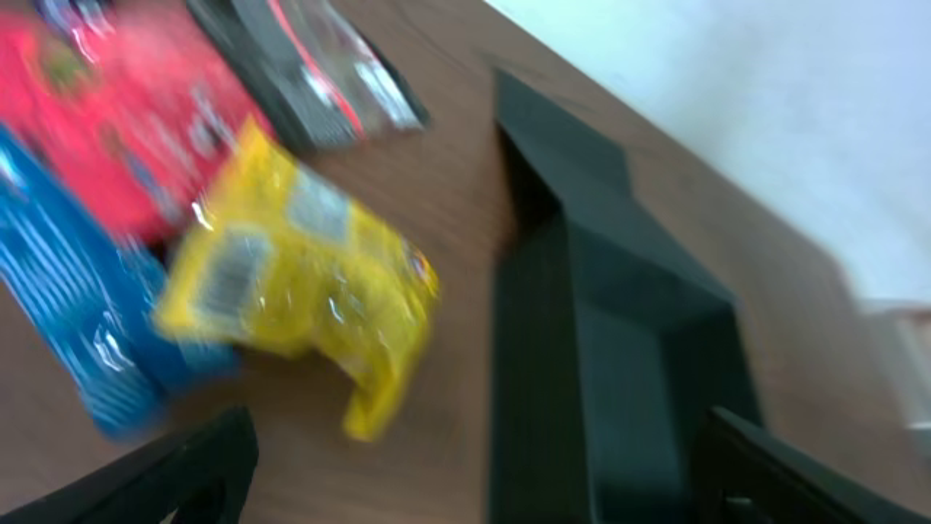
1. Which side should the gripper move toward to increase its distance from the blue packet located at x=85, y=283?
right
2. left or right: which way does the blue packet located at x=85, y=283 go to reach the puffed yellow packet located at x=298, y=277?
right
